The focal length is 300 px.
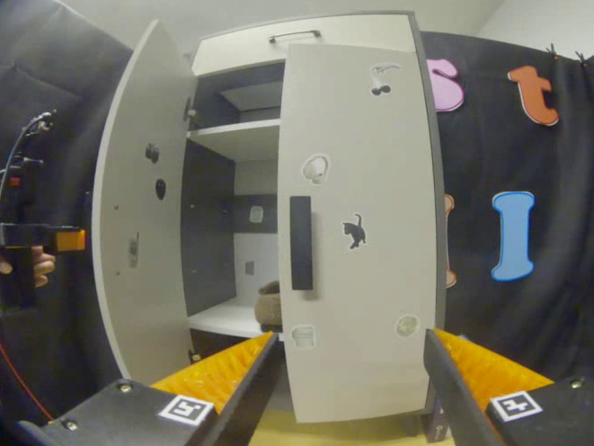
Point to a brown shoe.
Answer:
(268, 306)

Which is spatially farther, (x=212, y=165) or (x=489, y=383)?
(x=212, y=165)

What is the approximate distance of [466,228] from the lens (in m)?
0.725

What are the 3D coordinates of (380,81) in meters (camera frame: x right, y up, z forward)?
(0.128, 0.267, 0.410)

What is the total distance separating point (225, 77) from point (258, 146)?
211 mm

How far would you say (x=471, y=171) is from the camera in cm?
70.8

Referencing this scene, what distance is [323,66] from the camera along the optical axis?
0.399 metres

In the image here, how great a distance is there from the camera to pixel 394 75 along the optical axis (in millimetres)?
412

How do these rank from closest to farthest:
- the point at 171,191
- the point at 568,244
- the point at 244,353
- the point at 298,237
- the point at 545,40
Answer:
the point at 244,353 < the point at 298,237 < the point at 171,191 < the point at 568,244 < the point at 545,40

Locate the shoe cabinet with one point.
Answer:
(277, 210)

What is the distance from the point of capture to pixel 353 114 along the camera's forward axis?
1.335 ft

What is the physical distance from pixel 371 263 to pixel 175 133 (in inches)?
18.51

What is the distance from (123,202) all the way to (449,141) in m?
0.819

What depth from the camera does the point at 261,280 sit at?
80.0 cm

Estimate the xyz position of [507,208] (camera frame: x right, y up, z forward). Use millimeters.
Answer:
(614, 48, 685)

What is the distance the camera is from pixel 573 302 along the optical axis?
609mm

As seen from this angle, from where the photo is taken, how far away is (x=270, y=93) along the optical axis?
69.3cm

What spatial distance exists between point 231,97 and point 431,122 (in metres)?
0.533

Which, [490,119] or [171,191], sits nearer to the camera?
[171,191]
